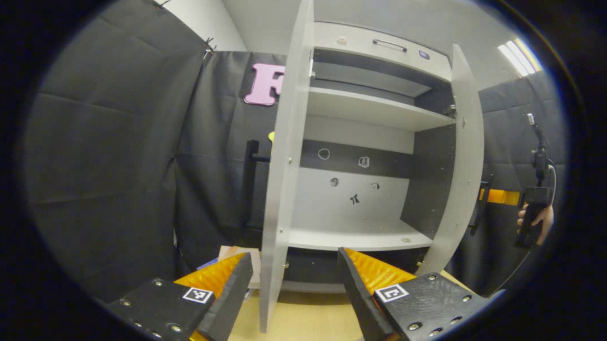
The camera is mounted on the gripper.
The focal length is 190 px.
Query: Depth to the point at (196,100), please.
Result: Approximately 86.2 centimeters
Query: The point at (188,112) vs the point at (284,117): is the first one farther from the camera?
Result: Yep
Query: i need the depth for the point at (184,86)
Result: Approximately 78.9 centimeters
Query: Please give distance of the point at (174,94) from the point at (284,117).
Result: Approximately 97.4 centimeters
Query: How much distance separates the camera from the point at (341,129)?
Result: Approximately 71.9 centimeters
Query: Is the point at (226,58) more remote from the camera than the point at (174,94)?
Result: Yep
